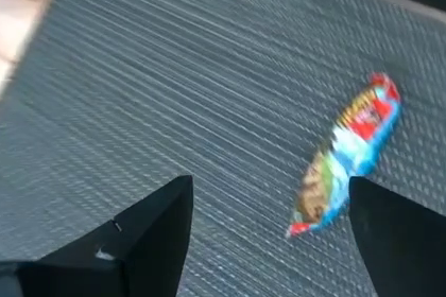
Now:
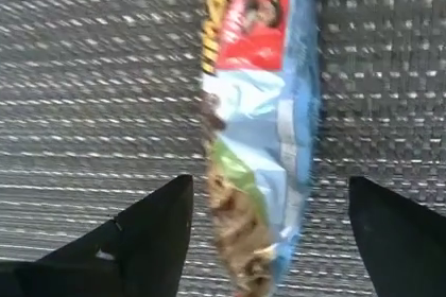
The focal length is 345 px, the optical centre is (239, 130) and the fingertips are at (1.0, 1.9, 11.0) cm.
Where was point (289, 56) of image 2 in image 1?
[373, 139]
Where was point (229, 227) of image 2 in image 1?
[307, 194]
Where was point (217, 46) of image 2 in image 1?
[350, 123]
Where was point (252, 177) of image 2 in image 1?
[331, 177]
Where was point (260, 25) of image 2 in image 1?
[370, 122]
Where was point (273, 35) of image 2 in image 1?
[372, 127]
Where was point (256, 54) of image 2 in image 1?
[362, 131]
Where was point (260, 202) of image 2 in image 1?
[329, 188]
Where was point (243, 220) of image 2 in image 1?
[317, 193]
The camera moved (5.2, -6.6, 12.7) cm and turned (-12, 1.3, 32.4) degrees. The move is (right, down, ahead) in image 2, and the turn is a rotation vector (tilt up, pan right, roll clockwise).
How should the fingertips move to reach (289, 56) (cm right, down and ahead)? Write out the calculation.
Match in image 1: (373, 139)
Lens distortion: small
Without the rotation = (373, 139) rotated by (12, -1.3, -32.4) degrees = (333, -4)
Shift in y = -4 - 56 = -60 px
Pixels from centre = -4 - 130 = -134 px
Depth = (focal length * move down - pixels from centre * move ahead) / shift = (345 * (-6.6) - (-134) * 12.7) / (-60) = (-2277 - (-1701.8)) / (-60) = -575.2 / (-60) = 9.6 cm
Right of the camera = (x - centre x) * depth / focal length = (289 - 239) * 9.6 / 345 = 1.4 cm
Down from the camera = (y - centre y) * depth / focal length = (56 - 130) * 9.6 / 345 = -2.1 cm
From the fingertips = (right, down, depth) - fingertips = (1.4, -2.1, 9.6) - (1.0, 1.9, 11.0) = (0.4, -4.0, -1.4) cm
If I closed now, would that point be between the fingertips? no
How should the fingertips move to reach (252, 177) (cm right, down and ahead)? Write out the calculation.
Match in image 1: (331, 177)
Lens distortion: small
Without the rotation = (331, 177) rotated by (12, -1.3, -32.4) degrees = (315, 54)
Shift in y = 54 - 177 = -123 px
Pixels from centre = 54 - 130 = -76 px
Depth = (focal length * move down - pixels from centre * move ahead) / shift = (345 * (-6.6) - (-76) * 12.7) / (-123) = (-2277 - (-965.2)) / (-123) = -1311.8 / (-123) = 10.7 cm
Right of the camera = (x - centre x) * depth / focal length = (252 - 239) * 10.7 / 345 = 0.4 cm
Down from the camera = (y - centre y) * depth / focal length = (177 - 130) * 10.7 / 345 = 1.5 cm
From the fingertips = (right, down, depth) - fingertips = (0.4, 1.5, 10.7) - (1.0, 1.9, 11.0) = (-0.6, -0.4, -0.3) cm
If I closed now, would that point be between the fingertips? yes
